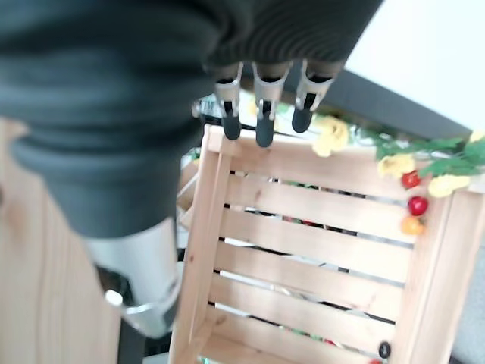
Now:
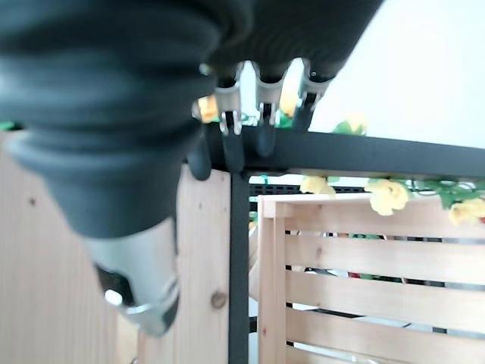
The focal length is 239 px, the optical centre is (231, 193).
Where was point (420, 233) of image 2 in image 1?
[350, 188]
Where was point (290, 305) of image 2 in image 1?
[223, 239]
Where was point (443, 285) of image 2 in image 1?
[356, 234]
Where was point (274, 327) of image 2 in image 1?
[202, 256]
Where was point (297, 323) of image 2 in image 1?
[226, 254]
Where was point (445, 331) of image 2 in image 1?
[347, 271]
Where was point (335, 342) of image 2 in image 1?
[256, 272]
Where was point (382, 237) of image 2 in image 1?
[317, 188]
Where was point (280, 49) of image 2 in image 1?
on the gripper
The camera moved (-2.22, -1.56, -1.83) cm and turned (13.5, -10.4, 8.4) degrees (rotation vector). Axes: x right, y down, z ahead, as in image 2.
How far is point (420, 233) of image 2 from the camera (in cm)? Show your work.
Same point in image 1: (350, 188)
Lens distortion: small
Without the rotation = (350, 188) rotated by (-13.5, 10.4, -8.4) degrees = (415, 224)
Parallax in y = 224 - 233 = -9 px, too small to triangulate
Depth: about 37.5 cm
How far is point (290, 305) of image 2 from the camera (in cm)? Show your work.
Same point in image 1: (223, 239)
Lens distortion: small
Without the rotation = (223, 239) rotated by (-13.5, 10.4, -8.4) degrees = (280, 300)
Parallax in x = 280 - 290 = -10 px
Pixels from centre = 280 - 231 = 49 px
Depth = (focal length * move right - pixels from centre * move ahead) / parallax = (239 * (-2.22) - 49 * (-1.83)) / (-10) = (-530.58 - (-89.67)) / (-10) = -440.91 / (-10) = 44.1 cm
